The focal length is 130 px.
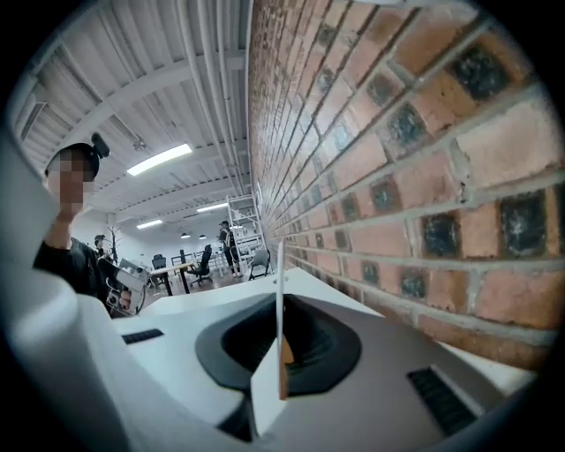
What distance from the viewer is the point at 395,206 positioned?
135 mm

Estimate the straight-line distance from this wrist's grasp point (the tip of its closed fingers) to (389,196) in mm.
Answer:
176

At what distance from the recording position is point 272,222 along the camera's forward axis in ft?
3.920

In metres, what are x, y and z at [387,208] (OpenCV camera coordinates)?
(0.142, -0.023, 0.148)

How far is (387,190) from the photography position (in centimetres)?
14.3

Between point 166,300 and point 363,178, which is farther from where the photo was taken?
point 166,300

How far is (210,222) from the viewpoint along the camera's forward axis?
4.323 m

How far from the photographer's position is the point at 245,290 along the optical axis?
415mm

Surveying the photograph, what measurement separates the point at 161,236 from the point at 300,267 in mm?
5694

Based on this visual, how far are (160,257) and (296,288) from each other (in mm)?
5386

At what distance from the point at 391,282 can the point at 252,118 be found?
4.983 ft

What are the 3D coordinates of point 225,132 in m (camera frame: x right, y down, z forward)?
(-0.819, -1.375, 1.644)

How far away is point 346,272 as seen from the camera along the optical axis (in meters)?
0.272

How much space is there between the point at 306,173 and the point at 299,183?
0.215 feet

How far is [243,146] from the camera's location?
2.400m

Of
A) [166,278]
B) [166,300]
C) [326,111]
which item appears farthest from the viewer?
[166,278]

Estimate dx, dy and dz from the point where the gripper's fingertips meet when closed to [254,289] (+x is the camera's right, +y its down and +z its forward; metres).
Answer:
(-0.079, 0.152, 0.298)

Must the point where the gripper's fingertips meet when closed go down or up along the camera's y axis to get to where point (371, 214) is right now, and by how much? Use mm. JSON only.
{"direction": "up", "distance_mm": 70}

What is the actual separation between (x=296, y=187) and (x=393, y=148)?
0.351 meters

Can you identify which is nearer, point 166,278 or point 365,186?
point 365,186

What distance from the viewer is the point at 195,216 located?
166.61 inches

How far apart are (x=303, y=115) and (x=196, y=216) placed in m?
5.002

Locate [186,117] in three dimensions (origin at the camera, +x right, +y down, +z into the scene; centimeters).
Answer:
(-146.8, -168.5, 146.2)

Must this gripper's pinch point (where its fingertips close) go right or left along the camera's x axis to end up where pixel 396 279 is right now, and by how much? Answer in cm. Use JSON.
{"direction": "right", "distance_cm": 17.3}

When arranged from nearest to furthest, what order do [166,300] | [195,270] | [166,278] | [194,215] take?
[166,300] < [166,278] < [195,270] < [194,215]

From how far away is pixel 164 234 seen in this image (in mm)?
4058

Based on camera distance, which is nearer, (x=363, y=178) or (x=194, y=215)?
(x=363, y=178)
